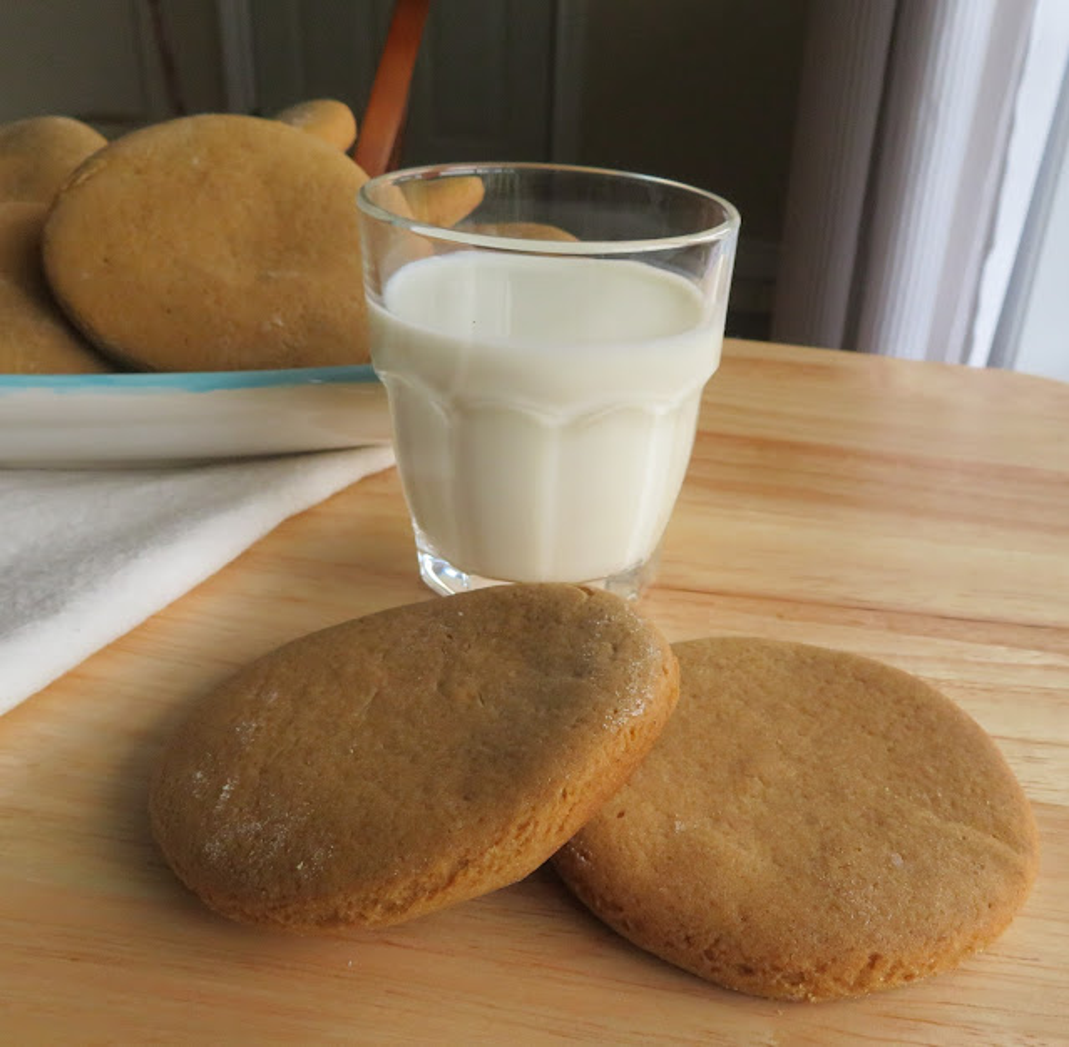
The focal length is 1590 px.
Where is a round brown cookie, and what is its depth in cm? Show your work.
Position in the image: (410, 756)
Edge pixels: (164, 852), (671, 656)
Size in the image = sqrt((671 - 164)**2 + (852 - 656)**2) = 544 px
True size ~ 9.4 cm
Distance from the camera = focal length * true size / size in the image = 1590 * 9.4 / 544 = 27.5 cm
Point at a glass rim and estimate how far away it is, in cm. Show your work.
Position in the image: (531, 241)
Edge pixels: (357, 198), (738, 224)
Size in the image = sqrt((738 - 357)**2 + (224 - 198)**2) = 382 px
True size ~ 7.9 cm
Distance from the camera = focal length * true size / size in the image = 1590 * 7.9 / 382 = 32.9 cm
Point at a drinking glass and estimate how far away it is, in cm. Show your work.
Position in the image: (542, 362)
Edge pixels: (542, 579), (546, 164)
Size in the image = sqrt((546 - 542)**2 + (579 - 164)**2) = 415 px
True size ~ 9.0 cm
Distance from the camera = focal length * true size / size in the image = 1590 * 9.0 / 415 = 34.5 cm
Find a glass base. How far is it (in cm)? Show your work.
Position in the image: (469, 581)
Edge pixels: (420, 571), (651, 581)
Size in the image = sqrt((651 - 420)**2 + (581 - 571)**2) = 231 px
True size ~ 5.4 cm
Distance from the camera = focal length * true size / size in the image = 1590 * 5.4 / 231 = 37.2 cm
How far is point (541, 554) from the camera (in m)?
0.358
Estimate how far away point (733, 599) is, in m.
0.366
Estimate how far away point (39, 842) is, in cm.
28.4
